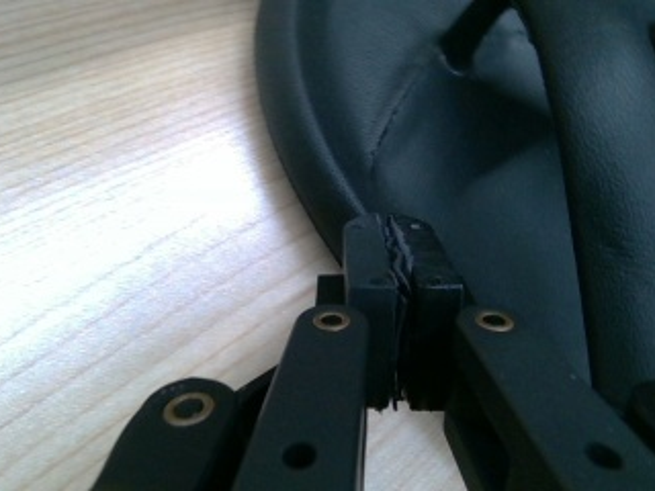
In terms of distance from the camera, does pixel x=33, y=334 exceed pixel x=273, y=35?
Nope
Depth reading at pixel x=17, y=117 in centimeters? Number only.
11.0
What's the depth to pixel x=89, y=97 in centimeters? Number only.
11.6
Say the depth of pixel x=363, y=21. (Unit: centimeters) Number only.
12.6
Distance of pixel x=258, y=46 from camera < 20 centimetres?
Yep
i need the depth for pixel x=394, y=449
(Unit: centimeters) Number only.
11.9
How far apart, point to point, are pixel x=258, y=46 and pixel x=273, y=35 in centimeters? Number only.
0.5
